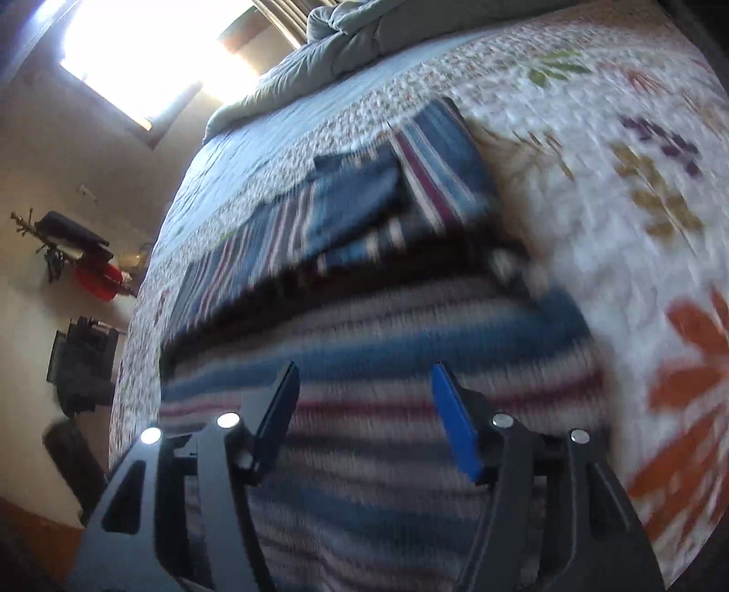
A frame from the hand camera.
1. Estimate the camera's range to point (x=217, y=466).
2.1 inches.
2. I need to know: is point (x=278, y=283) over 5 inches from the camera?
Yes.
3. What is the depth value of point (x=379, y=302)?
7.1 inches.
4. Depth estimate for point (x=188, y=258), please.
22.2 inches.
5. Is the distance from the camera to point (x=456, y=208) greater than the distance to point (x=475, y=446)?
Yes.
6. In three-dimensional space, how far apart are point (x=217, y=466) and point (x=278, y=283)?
7.4 inches.
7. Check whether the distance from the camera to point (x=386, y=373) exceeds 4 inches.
Yes.
